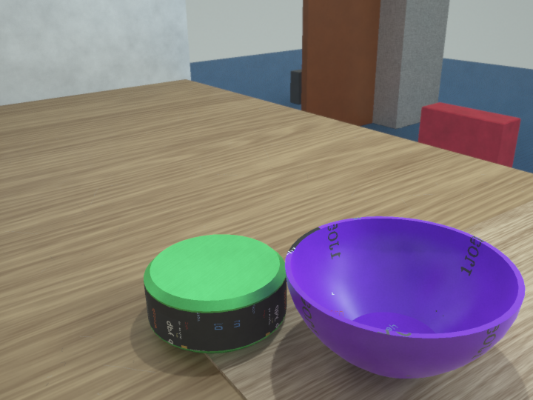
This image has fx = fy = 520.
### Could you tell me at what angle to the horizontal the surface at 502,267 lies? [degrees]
84

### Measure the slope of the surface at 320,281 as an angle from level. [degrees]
55

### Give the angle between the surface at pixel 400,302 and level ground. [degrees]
41

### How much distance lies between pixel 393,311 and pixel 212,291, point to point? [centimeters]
11.1

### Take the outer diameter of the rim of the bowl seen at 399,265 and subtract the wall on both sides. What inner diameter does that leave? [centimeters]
11.3

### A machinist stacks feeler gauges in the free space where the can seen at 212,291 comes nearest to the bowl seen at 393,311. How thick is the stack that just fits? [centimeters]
1.0

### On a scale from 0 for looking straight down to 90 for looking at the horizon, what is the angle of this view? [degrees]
67

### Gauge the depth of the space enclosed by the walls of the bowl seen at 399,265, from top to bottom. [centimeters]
4.8

